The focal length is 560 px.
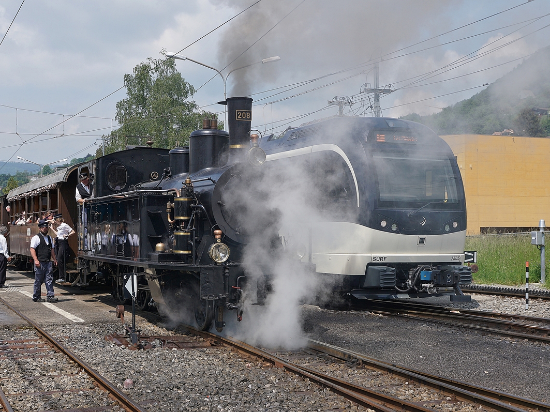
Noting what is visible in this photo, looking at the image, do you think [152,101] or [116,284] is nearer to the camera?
[116,284]

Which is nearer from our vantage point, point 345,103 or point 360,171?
point 360,171

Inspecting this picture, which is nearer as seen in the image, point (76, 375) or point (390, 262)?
point (76, 375)

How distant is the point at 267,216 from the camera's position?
775 cm

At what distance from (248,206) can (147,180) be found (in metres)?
3.30

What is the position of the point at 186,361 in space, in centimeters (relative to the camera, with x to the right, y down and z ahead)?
(-99, 173, 622)

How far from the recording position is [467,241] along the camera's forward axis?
56.9ft

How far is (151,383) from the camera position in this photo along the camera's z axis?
5355 mm

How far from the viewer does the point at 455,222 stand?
9.12 metres

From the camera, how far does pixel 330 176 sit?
29.9 feet

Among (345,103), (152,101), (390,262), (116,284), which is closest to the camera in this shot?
(390,262)

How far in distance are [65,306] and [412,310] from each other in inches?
255

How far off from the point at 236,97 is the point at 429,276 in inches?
154

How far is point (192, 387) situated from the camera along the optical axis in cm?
521

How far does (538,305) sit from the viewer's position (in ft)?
34.0

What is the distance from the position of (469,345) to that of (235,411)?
3782 mm

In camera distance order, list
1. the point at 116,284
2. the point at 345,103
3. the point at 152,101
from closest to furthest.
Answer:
the point at 116,284, the point at 345,103, the point at 152,101

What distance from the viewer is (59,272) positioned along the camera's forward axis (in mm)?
12790

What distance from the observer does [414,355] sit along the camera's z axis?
654 centimetres

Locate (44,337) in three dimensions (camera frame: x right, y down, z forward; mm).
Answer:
(-3122, 1778, 7515)

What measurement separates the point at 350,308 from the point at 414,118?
154 inches

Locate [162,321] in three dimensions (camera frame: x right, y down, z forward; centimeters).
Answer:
(-177, 182, 880)

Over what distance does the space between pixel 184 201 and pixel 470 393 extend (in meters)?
4.27
